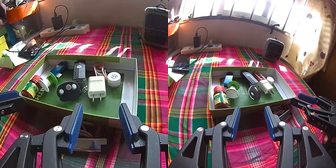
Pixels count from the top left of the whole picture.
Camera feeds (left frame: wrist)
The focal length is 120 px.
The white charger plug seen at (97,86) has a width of 3 cm.
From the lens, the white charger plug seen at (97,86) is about 21 cm away.
